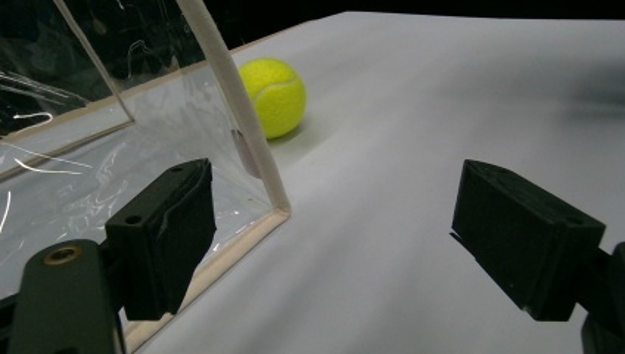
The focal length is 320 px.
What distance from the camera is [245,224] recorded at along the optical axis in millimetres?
200

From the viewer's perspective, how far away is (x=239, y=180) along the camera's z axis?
23.5 centimetres

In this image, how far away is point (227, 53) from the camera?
14.4 cm

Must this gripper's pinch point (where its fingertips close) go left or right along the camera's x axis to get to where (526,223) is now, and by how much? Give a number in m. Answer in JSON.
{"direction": "right", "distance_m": 0.038}

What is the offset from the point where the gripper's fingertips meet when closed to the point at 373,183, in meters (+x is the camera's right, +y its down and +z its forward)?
(0.032, -0.002, 0.108)

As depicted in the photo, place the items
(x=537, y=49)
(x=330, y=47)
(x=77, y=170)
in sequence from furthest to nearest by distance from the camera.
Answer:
(x=330, y=47) > (x=537, y=49) > (x=77, y=170)

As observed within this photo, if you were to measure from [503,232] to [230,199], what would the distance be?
0.580ft

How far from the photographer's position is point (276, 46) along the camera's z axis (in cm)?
53.5

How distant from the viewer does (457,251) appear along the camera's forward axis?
0.552 feet

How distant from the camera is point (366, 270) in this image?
0.165 m

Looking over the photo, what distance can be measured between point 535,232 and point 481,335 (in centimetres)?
8.7

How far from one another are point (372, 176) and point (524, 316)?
0.119 metres

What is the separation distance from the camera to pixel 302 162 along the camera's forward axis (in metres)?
0.249

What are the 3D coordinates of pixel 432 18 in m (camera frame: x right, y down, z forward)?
(0.227, -0.295, 0.592)

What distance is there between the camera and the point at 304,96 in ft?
0.877

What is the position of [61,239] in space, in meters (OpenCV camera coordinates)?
(-0.163, 0.041, 0.206)

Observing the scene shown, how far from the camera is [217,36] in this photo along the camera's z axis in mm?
138

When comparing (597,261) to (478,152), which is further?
(478,152)

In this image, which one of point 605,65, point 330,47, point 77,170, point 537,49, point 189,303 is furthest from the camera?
point 330,47

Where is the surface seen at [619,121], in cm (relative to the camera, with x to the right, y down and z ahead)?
(24.6, -4.3, 25.3)

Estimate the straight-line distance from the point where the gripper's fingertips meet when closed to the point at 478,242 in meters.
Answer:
0.045

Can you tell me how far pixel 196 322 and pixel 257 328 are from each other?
30mm

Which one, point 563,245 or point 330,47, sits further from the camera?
point 330,47

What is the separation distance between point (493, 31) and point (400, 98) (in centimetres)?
28.2

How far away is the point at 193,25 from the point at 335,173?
5.33 inches

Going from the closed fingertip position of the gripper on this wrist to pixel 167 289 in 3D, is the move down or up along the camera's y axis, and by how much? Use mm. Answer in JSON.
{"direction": "down", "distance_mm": 19}

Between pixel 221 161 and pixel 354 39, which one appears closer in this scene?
pixel 221 161
